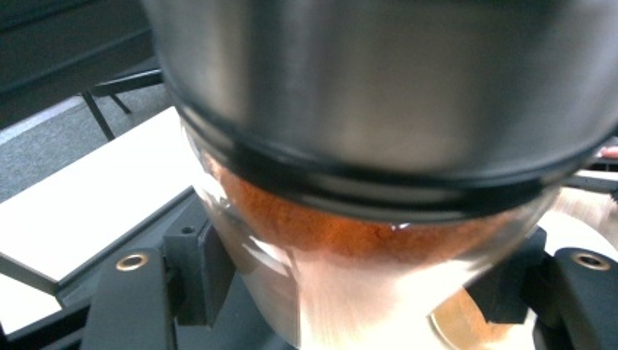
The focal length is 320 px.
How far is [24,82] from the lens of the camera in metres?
0.160

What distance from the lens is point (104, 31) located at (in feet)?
0.602

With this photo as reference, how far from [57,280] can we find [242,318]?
16.9 cm

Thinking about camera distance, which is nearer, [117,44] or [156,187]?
[117,44]

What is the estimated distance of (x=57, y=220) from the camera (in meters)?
0.315

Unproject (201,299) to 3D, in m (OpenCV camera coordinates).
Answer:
(-0.025, 0.030, 0.074)

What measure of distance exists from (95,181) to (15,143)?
144.4 centimetres

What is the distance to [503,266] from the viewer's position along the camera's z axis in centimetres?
7.2

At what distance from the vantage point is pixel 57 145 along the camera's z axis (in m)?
1.355

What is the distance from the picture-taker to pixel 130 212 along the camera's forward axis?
0.323 metres

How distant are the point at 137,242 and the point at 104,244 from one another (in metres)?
0.031

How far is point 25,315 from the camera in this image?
0.268m

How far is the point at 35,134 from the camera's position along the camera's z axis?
1388mm

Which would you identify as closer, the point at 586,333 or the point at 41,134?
the point at 586,333

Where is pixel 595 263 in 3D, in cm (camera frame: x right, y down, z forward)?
(6.1, 1.9, 6.7)

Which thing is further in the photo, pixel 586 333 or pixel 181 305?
pixel 181 305

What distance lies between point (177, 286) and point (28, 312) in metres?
0.303

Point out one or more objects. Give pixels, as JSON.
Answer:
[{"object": "jar", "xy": [343, 241]}]
